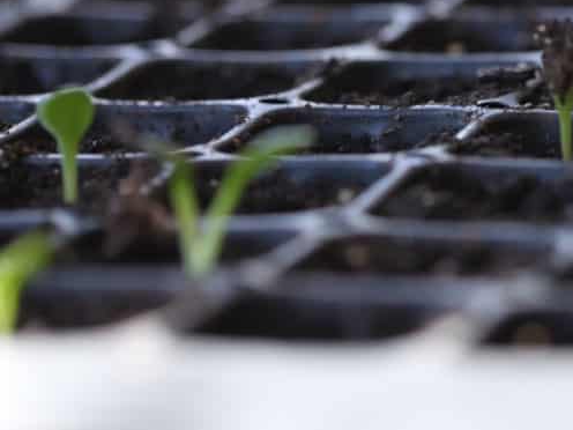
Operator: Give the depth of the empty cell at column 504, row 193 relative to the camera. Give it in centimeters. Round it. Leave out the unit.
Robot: 39
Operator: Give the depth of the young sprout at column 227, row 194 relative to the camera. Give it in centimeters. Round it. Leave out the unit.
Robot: 36
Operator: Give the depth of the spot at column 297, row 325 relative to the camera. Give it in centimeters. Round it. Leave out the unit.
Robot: 34
